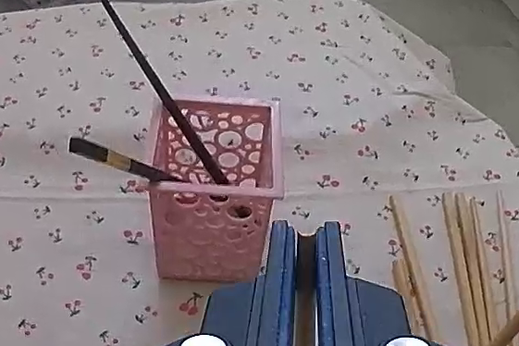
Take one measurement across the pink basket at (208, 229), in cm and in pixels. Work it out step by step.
Physical span: about 7.1 cm
Opposite edges: (150, 189), (283, 189)
Span in the image = 283 - 150 = 133 px
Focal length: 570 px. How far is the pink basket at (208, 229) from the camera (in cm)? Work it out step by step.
Distance = focal length * physical span / span in the image = 570 * 7.1 / 133 = 30.4 cm
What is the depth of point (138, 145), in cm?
42.9
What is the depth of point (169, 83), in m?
0.49
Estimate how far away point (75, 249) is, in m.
0.36
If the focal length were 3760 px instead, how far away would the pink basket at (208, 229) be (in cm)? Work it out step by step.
Distance = focal length * physical span / span in the image = 3760 * 7.1 / 133 = 200.7 cm
